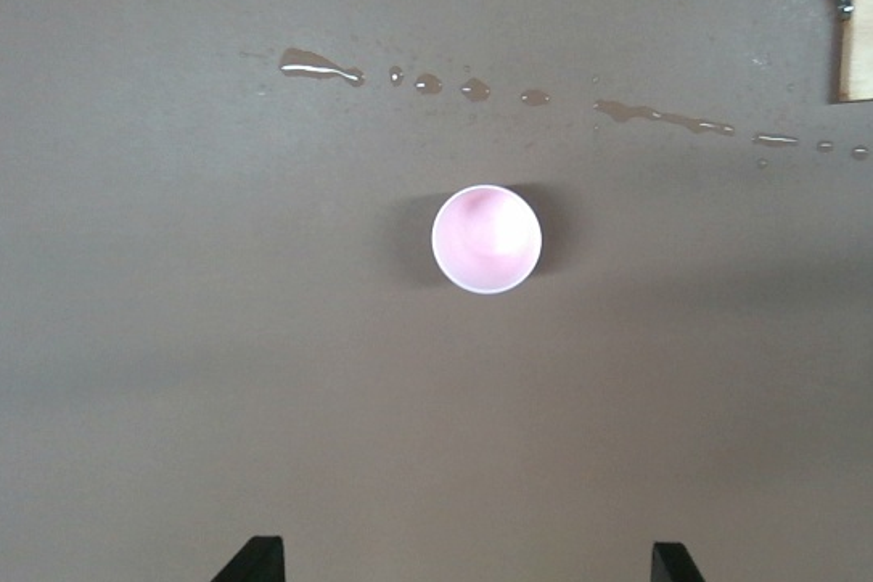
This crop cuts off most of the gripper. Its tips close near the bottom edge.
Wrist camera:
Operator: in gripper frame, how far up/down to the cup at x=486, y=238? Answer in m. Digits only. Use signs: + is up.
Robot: 0.115
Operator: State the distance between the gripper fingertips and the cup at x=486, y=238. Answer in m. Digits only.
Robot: 0.373
